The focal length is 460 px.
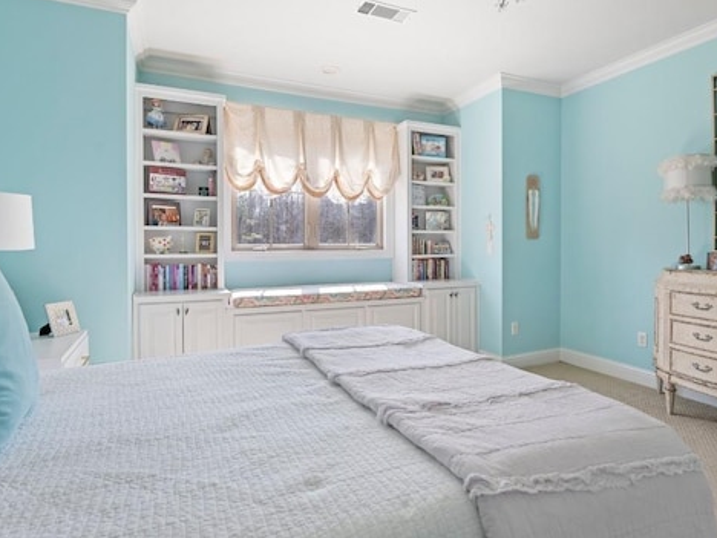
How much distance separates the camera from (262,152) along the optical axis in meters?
4.12

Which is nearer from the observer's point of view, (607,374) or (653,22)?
(653,22)

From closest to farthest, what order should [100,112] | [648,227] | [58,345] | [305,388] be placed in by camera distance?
[305,388] < [58,345] < [100,112] < [648,227]

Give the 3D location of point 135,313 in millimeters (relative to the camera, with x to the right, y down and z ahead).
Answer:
(-1551, 305, 3318)

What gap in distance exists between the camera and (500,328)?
4201mm

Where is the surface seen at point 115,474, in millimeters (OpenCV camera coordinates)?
(-474, 402, 945)

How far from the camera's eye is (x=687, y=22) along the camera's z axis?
2989 mm

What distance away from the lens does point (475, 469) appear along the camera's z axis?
867mm

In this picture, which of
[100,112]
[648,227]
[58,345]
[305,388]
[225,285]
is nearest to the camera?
[305,388]

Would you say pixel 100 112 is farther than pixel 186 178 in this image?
No

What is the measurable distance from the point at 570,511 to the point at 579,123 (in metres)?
4.15

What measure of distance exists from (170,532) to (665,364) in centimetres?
320

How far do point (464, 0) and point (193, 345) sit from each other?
303 centimetres

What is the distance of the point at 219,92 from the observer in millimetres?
4112

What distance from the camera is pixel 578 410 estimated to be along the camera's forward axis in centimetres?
114

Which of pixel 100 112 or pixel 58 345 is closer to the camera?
pixel 58 345

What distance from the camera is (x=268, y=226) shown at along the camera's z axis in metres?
4.36

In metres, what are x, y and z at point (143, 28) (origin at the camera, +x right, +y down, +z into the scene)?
(-1.53, -1.72, 3.31)

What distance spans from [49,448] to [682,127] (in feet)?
13.5

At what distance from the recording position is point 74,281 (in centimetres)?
292

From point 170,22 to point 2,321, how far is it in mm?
2827

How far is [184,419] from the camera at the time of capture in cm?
123

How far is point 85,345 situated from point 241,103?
245cm
